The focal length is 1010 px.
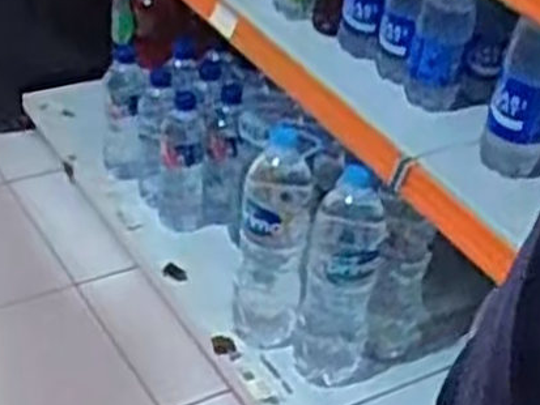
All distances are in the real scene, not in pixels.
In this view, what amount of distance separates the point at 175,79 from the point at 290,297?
1.266 ft

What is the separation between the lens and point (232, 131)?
1466mm

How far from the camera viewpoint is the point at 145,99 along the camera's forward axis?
1521 mm

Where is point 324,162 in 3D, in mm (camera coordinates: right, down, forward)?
(69, -50, 1258)

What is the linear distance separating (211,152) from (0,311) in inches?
15.38

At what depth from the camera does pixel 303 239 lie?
1.24m

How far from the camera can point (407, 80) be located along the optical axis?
1.13 meters

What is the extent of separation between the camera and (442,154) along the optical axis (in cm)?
108.9

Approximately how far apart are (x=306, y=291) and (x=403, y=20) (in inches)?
14.92

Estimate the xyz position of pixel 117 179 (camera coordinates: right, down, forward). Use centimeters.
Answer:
(-25.0, -3.7, 165.1)

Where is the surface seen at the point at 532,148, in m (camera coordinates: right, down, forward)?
(0.266, -0.055, 1.020)

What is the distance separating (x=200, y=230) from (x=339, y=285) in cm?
40.3

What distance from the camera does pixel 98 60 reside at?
237.8 centimetres

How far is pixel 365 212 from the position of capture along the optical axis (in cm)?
119.2

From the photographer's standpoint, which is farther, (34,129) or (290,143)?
(34,129)

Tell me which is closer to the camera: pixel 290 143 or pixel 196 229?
pixel 290 143

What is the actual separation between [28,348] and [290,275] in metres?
0.48

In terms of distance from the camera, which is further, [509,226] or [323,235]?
[323,235]

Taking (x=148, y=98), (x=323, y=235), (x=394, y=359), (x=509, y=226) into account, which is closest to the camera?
(x=509, y=226)

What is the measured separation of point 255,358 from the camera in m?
1.36

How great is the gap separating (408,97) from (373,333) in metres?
0.35

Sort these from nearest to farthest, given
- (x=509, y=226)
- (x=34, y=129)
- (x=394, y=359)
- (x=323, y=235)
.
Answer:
(x=509, y=226), (x=323, y=235), (x=394, y=359), (x=34, y=129)

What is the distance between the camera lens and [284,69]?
1.27 m
